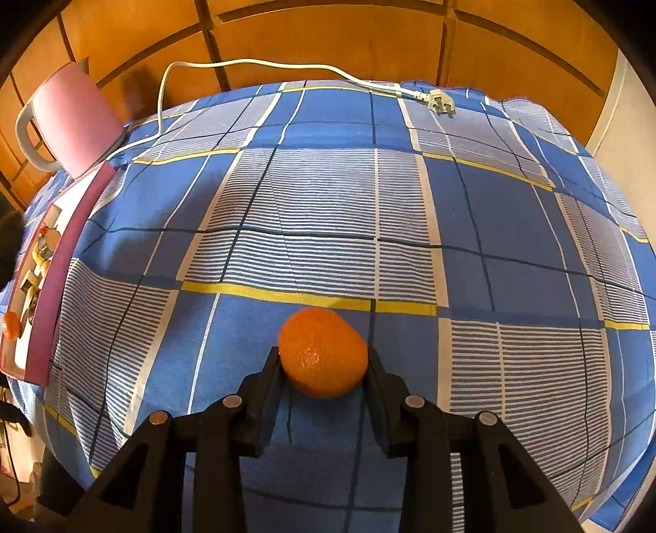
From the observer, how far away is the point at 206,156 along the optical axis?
22.5 cm

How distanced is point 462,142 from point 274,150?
0.650ft

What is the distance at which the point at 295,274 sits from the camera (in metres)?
0.151

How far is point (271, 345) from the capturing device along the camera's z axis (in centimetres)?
13.1

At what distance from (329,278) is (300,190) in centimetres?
8.3

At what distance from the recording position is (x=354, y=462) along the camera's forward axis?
0.097 meters

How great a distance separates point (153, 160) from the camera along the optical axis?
237mm

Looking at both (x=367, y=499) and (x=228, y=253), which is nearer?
(x=367, y=499)

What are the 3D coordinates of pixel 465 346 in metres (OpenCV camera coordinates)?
(0.079, 0.033, 0.121)

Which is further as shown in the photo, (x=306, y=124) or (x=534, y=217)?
(x=306, y=124)

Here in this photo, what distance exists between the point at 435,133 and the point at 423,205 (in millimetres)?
124

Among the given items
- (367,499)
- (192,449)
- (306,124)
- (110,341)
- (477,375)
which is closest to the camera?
(192,449)

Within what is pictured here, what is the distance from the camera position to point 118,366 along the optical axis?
12.3 centimetres

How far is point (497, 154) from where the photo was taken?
0.655 ft

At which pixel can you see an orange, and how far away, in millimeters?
(323, 351), 94 millimeters

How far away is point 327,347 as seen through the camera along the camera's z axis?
94 mm

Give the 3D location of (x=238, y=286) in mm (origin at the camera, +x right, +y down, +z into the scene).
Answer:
(-52, 0, 149)

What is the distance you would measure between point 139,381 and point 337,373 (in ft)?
0.415
